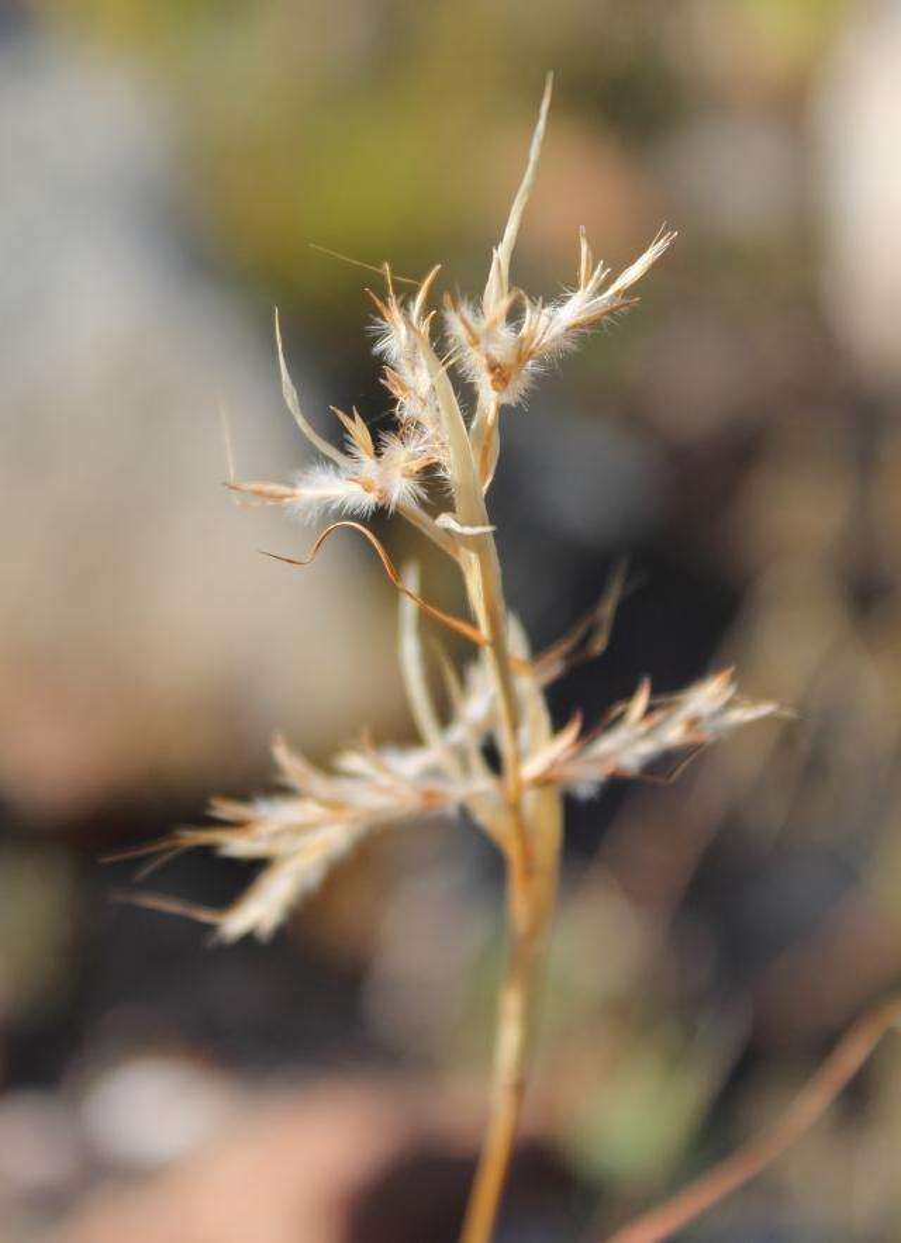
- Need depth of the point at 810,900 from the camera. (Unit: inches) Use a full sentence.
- The estimated depth of the point at 810,900 from the camera is 13.3 inches.
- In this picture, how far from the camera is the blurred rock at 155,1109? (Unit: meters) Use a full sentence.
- Measured from the camera, the blurred rock at 155,1109 is 0.302 meters away.
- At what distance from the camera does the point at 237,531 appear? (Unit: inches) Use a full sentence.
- The point at 237,531 sits 15.4 inches from the camera.
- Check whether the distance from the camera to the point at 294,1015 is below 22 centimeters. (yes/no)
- no
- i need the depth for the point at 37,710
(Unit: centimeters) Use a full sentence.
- Relative to the camera, the point at 37,710 sits at a depth of 36.5 centimeters.
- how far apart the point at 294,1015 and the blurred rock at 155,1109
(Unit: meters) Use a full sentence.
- The vector from the point at 294,1015 to the blurred rock at 155,1109 has a length of 0.043 meters.
